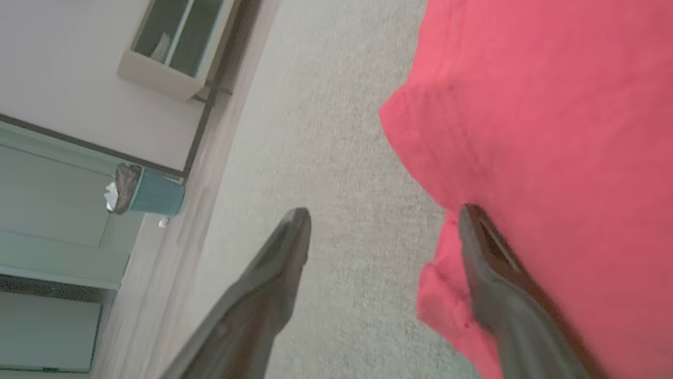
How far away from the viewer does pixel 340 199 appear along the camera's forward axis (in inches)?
7.64

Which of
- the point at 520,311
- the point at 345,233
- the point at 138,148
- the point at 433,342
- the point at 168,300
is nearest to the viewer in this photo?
the point at 520,311

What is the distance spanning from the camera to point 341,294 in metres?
0.177

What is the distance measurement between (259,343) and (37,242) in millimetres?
2885

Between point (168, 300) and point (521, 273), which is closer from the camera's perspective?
point (521, 273)

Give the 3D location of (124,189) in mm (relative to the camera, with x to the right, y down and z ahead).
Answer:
(-1045, -2, 1969)

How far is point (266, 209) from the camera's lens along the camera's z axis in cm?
27.7

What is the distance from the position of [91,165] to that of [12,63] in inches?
30.04

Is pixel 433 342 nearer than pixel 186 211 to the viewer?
Yes

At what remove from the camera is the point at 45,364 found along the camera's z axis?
2.594m

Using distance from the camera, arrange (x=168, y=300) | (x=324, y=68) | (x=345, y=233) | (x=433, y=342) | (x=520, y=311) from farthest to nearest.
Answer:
(x=168, y=300), (x=324, y=68), (x=345, y=233), (x=433, y=342), (x=520, y=311)

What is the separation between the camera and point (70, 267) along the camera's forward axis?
96.15 inches

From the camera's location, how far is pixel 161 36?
1928mm

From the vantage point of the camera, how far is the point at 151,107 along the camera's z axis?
2086 mm

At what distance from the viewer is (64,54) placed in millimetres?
1882

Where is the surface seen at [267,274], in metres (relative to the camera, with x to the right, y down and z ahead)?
(-0.015, 0.019, 0.085)

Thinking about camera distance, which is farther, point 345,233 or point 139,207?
point 139,207

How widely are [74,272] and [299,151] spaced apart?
2.764 meters

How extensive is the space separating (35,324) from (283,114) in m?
3.139

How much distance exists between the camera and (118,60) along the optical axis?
2003 millimetres

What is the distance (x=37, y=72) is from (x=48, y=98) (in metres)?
0.126

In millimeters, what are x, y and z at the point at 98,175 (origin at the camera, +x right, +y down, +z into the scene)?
(-1478, -88, 2482)

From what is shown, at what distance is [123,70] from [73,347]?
6.411 feet
